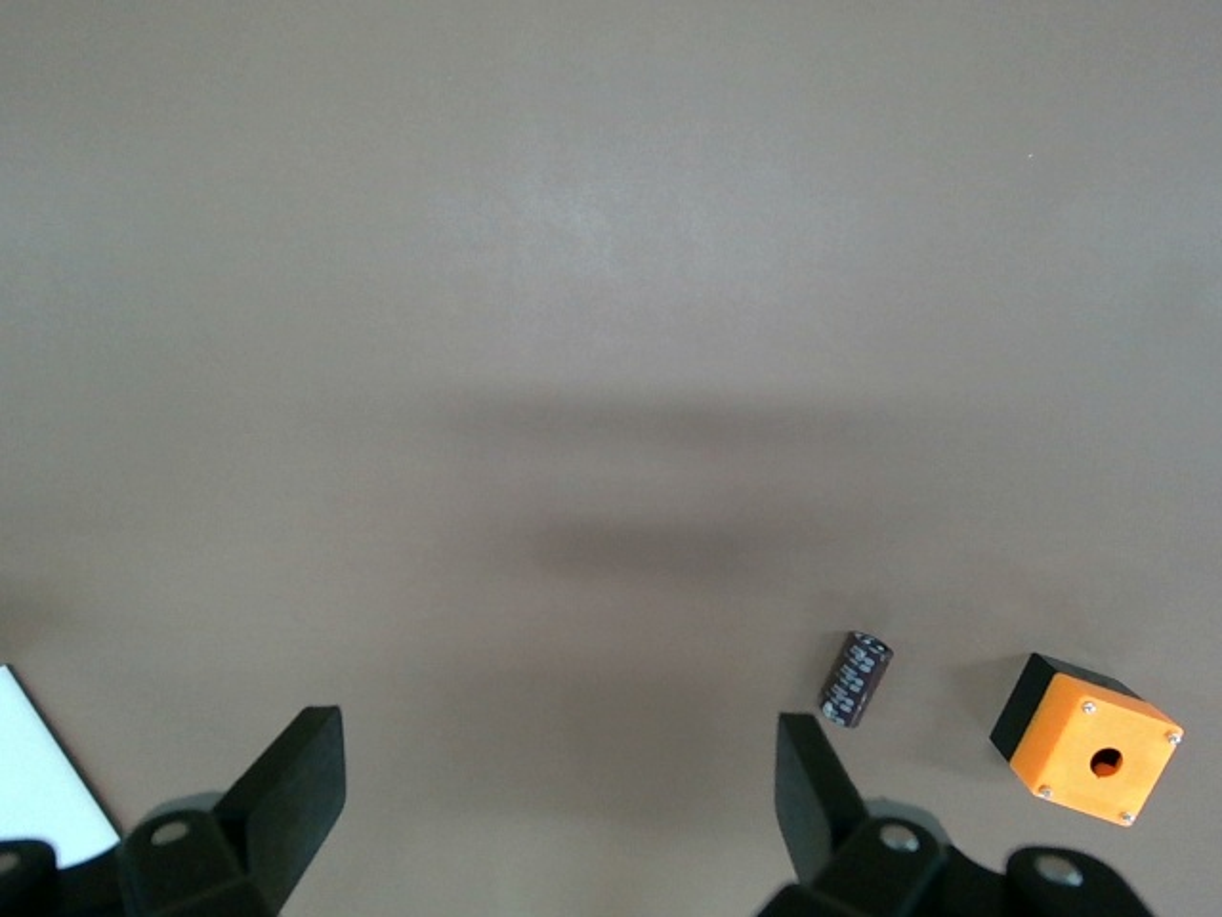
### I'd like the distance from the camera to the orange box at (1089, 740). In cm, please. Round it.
Roughly 48cm.

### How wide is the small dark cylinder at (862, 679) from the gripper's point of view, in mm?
Roughly 32mm.

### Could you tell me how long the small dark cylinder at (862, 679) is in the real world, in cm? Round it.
Roughly 7cm.

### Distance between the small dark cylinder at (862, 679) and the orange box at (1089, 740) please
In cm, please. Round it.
Roughly 15cm.

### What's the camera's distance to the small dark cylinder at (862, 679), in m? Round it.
Roughly 0.51m.

